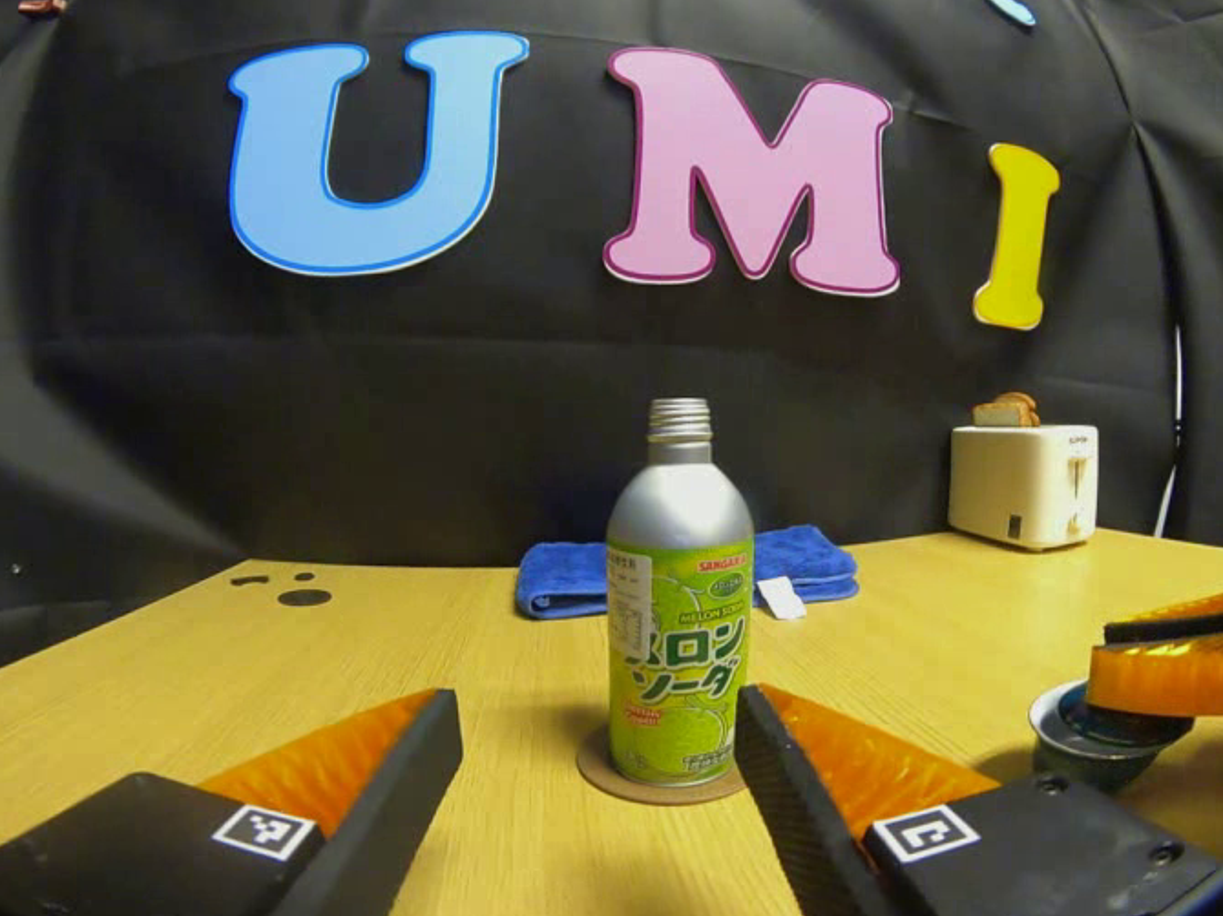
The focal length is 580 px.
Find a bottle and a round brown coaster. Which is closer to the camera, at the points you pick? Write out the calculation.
Bottle: pixel (679, 539), depth ≈ 21.9 cm
Round brown coaster: pixel (597, 767), depth ≈ 25.1 cm
Depths: 21.9 < 25.1
Closer: bottle
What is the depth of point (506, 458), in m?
0.607
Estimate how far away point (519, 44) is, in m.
0.495
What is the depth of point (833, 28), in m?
0.534
